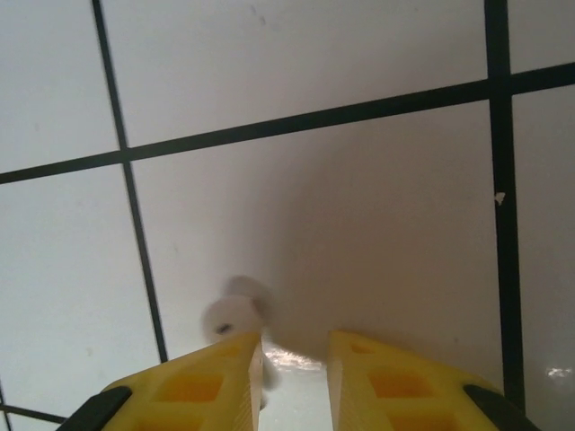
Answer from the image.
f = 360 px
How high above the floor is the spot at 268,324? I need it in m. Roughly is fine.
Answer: 0.00
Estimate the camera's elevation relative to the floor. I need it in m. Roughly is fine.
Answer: 0.08
